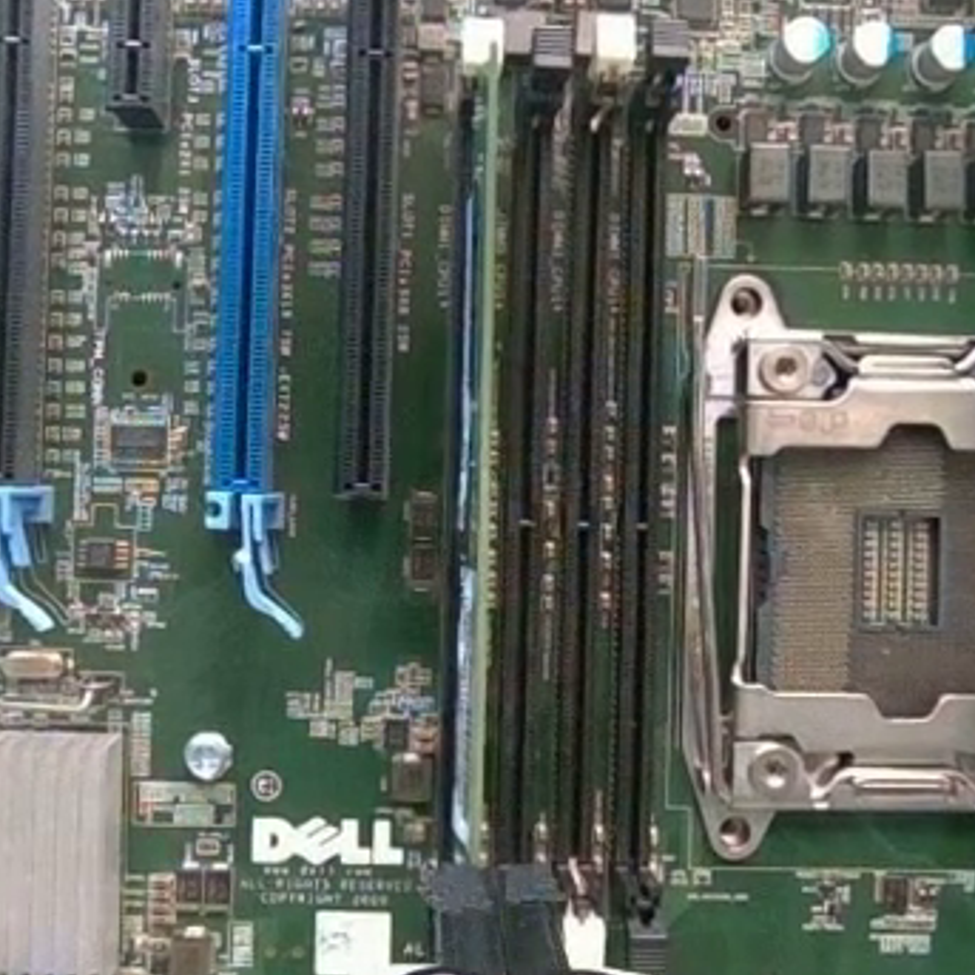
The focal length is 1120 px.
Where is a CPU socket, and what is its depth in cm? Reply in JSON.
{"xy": [908, 544], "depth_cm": 20.0}
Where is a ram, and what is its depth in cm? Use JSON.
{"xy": [467, 444], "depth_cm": 18.1}
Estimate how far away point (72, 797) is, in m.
0.19
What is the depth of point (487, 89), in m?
0.18
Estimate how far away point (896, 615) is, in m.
0.20
